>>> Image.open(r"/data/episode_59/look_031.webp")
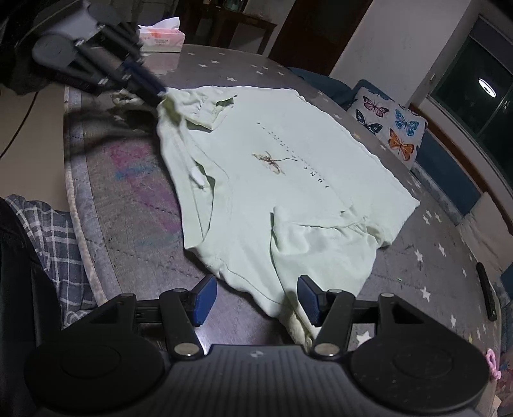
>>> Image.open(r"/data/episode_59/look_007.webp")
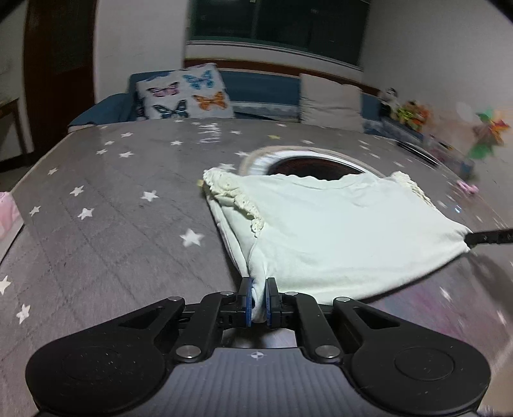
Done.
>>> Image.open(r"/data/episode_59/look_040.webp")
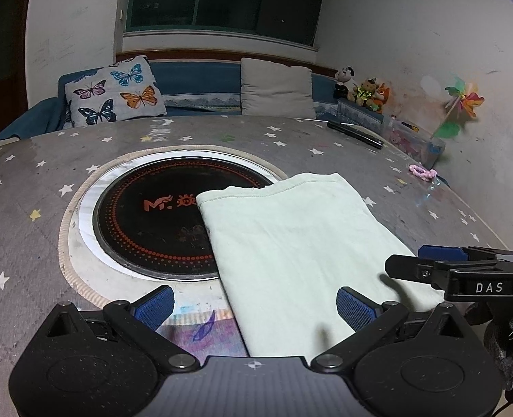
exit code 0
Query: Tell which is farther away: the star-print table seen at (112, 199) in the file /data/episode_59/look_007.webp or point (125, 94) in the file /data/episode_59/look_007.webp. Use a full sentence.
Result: Out of the star-print table seen at (112, 199) in the file /data/episode_59/look_007.webp and point (125, 94) in the file /data/episode_59/look_007.webp, the one further from the camera is point (125, 94) in the file /data/episode_59/look_007.webp.
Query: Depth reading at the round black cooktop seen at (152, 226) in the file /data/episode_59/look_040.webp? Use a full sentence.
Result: Measured from the camera, the round black cooktop seen at (152, 226) in the file /data/episode_59/look_040.webp is 259 millimeters away.
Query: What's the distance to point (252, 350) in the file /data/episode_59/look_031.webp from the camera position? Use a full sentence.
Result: Looking through the camera, point (252, 350) in the file /data/episode_59/look_031.webp is about 55 millimeters away.
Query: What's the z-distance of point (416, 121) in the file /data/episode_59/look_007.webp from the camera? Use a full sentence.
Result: Looking through the camera, point (416, 121) in the file /data/episode_59/look_007.webp is about 1712 millimeters away.
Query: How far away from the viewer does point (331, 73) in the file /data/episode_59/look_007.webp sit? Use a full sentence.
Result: By my estimate, point (331, 73) in the file /data/episode_59/look_007.webp is 2340 millimeters from the camera.
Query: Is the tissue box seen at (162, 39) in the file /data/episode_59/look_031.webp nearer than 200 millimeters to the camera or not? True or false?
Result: false
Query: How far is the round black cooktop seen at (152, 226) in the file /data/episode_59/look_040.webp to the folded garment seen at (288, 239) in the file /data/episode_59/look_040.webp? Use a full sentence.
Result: A straight line from the round black cooktop seen at (152, 226) in the file /data/episode_59/look_040.webp to the folded garment seen at (288, 239) in the file /data/episode_59/look_040.webp would be 146 millimeters long.
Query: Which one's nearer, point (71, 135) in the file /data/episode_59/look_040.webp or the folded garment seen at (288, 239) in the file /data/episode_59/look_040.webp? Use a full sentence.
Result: Of point (71, 135) in the file /data/episode_59/look_040.webp and the folded garment seen at (288, 239) in the file /data/episode_59/look_040.webp, the shallower in depth is the folded garment seen at (288, 239) in the file /data/episode_59/look_040.webp.
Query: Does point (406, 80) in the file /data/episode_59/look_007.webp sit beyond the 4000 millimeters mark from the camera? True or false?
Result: false
